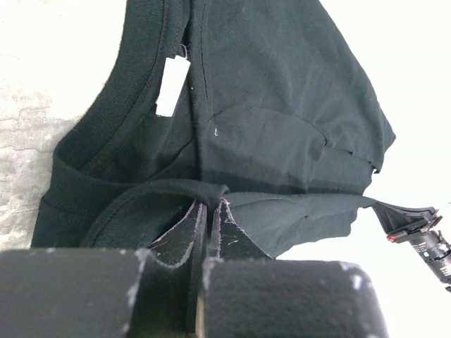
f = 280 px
Input: The black cloth at (277, 122) is fixed in place; which horizontal direction should the white label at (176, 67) be shifted to reach it?
Output: right
Input: Which vertical direction in the frame gets the black cloth at (277, 122) over to the white label?
Output: up
Input: The black cloth at (277, 122) stays put while the white label is moved to it. Is that move closer to the camera or farther from the camera?
Output: farther
